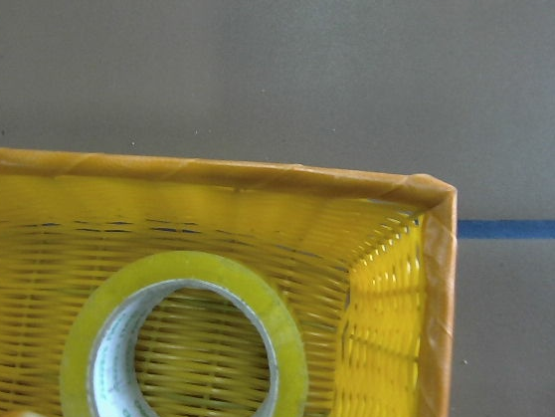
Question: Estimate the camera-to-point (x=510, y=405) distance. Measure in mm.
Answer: 239 mm

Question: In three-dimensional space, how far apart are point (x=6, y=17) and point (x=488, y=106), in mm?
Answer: 299 mm

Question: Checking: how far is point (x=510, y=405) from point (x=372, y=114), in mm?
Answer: 170 mm

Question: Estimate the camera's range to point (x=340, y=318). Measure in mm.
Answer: 242 mm

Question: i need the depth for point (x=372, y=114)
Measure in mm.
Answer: 262 mm

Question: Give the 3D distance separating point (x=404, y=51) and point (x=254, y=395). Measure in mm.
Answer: 208 mm

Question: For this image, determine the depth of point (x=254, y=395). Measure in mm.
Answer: 242 mm

